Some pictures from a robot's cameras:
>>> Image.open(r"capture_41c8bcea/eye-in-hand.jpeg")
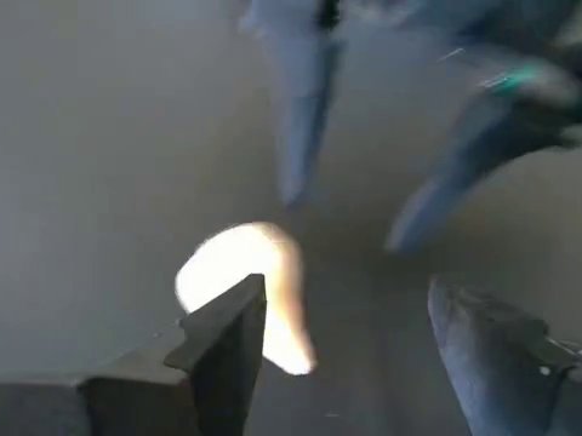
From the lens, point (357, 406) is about 143 mm away.
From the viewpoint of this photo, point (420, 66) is 266 mm away.
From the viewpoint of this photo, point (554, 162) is 190 mm away.
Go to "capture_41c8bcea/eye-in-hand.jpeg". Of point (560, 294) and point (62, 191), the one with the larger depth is point (62, 191).
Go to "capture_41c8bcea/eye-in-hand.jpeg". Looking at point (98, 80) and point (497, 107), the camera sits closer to point (497, 107).
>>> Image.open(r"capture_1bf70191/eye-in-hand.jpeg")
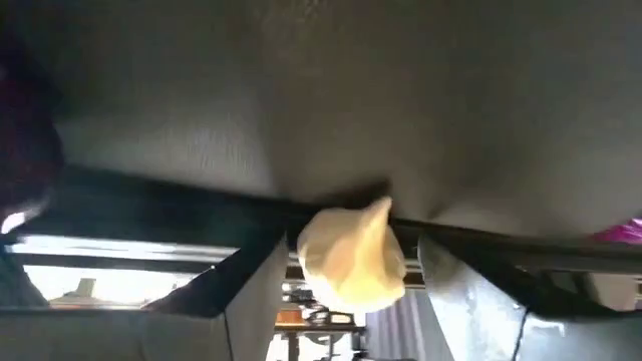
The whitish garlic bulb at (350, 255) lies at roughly 94 mm from the camera.
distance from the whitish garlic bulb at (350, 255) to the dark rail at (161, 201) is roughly 60 mm
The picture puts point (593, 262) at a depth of 145 mm.
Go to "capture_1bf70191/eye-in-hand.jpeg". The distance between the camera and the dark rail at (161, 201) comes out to 99 mm.
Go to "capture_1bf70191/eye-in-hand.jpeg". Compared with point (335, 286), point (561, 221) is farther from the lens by 29 mm.
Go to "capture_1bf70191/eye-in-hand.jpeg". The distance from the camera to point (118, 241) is 95 mm.
